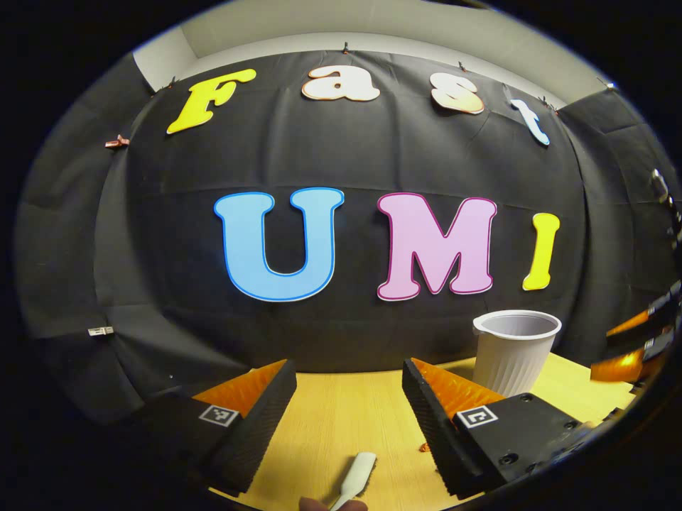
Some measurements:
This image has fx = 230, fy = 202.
camera to the bin at <516, 351> distance pls
Give it in centimetres.
33.0 cm

Tell me the distance between the camera and the spot at <337, 106>. Give it in centimetres.
52.7 cm

Is the spot at <352, 299> more than 50 cm from where the picture was taken? Yes or no?
yes

Please verify whether the lens is less than 20 cm from the spot at <528, 315>. Yes or no?
no

Given the spot at <223, 252> and the spot at <331, 357>, return the one farther from the camera.
the spot at <331, 357>

Tell me how far it is between the spot at <331, 357> and the bin at <516, 351>. Give it in centimetres.
51.0 cm

What is the direct line distance between the spot at <223, 252> and the spot at <352, 299>, in centimetres?
37.2 cm

